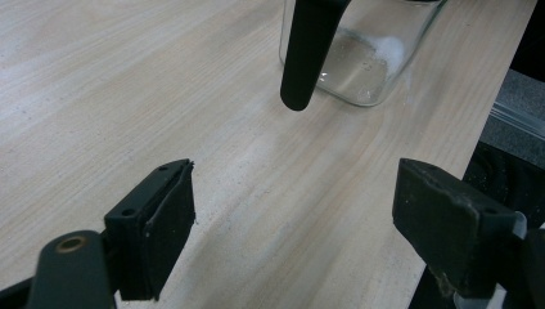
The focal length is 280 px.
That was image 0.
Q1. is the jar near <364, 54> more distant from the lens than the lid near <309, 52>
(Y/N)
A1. Y

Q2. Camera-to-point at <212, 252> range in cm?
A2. 11.7 cm

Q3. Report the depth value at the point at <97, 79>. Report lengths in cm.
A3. 16.0 cm

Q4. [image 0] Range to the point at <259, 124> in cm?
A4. 15.5 cm

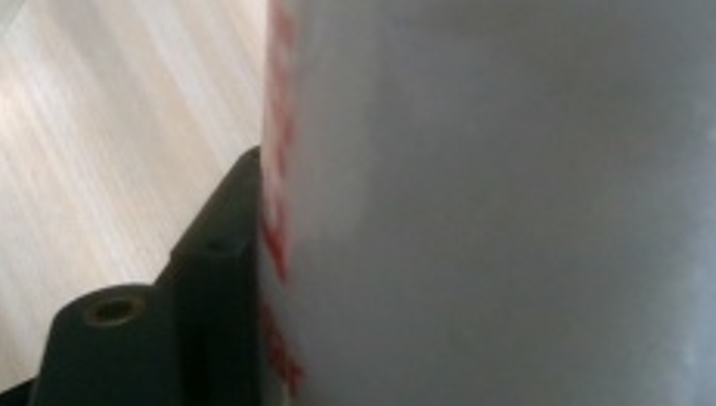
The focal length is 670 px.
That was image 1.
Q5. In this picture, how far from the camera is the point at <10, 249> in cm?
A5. 17.3 cm

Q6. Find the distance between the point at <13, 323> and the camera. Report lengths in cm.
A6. 16.7 cm

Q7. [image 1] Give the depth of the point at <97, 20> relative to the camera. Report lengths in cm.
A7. 22.1 cm

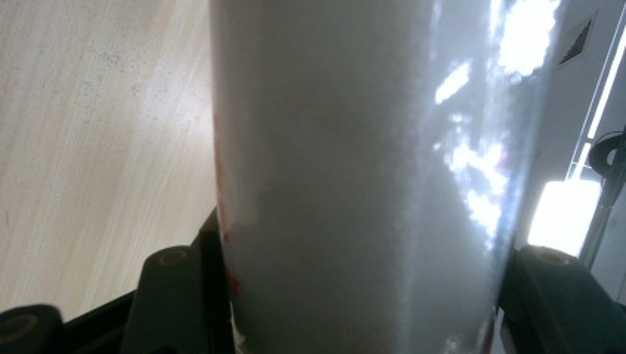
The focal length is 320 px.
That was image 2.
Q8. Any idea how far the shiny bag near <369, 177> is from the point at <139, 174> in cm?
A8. 22.4 cm

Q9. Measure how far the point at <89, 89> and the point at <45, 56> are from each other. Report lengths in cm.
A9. 2.8 cm

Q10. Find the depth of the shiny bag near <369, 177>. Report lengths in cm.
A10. 5.2 cm

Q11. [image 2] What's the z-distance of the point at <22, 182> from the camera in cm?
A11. 14.8 cm

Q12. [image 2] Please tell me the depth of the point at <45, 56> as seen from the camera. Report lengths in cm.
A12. 14.0 cm

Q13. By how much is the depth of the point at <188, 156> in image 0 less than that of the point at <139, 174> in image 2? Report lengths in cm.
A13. 9.2 cm

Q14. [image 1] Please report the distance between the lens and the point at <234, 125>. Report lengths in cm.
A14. 24.1 cm

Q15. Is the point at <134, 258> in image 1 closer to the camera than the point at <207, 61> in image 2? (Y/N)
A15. Y

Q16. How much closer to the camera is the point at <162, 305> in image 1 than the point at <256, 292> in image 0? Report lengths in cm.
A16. 3.4 cm

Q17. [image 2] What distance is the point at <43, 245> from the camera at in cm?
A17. 17.0 cm

